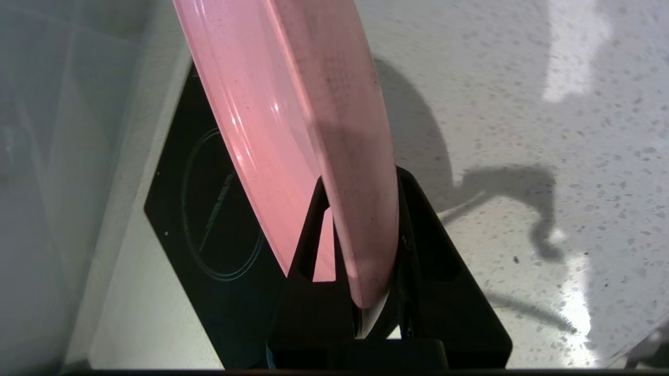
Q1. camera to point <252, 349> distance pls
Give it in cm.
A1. 38.6 cm

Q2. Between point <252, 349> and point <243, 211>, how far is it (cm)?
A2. 15.8 cm

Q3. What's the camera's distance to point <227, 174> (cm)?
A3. 40.9 cm

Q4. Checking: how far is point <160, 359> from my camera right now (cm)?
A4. 54.0 cm

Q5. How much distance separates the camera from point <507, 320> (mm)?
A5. 224 mm

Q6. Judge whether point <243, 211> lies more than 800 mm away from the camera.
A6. No

